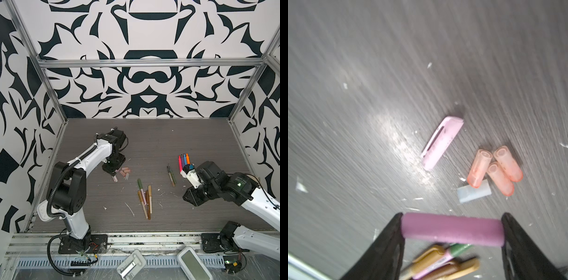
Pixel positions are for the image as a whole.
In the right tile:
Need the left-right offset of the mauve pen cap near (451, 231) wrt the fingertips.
0.1 cm right
